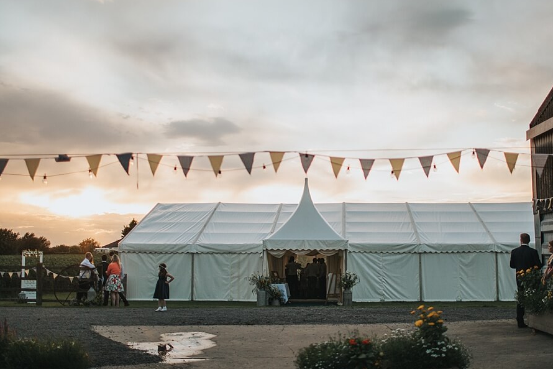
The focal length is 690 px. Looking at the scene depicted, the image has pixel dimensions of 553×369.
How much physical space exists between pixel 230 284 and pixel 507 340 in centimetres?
1497

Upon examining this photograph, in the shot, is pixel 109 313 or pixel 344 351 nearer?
pixel 344 351

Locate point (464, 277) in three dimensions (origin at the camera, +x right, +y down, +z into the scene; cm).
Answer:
(674, 332, 2449)

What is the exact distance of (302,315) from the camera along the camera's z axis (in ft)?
61.4

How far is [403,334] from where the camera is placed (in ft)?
22.6

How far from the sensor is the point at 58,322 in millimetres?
16378

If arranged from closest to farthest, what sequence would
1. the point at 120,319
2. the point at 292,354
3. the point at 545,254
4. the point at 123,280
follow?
the point at 292,354 < the point at 545,254 < the point at 120,319 < the point at 123,280

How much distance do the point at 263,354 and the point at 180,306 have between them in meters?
12.3

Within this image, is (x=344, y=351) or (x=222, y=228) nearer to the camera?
(x=344, y=351)

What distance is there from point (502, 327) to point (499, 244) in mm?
11384

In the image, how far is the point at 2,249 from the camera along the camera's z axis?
6716 cm

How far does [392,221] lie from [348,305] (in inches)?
187

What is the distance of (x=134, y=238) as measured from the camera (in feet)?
84.4

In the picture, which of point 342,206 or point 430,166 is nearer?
point 430,166

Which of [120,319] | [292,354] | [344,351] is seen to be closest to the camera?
[344,351]

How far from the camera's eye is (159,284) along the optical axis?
2086cm

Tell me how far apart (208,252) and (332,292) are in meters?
7.48

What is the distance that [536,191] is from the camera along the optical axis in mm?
14328

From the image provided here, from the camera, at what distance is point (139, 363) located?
10.5 meters

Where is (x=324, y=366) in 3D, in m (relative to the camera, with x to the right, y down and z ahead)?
(0.45, 1.71, 6.51)

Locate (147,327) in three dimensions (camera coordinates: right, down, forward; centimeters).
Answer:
(-283, 315, 1542)

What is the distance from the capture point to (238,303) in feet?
80.8

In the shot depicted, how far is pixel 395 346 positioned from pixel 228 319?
11.2 metres
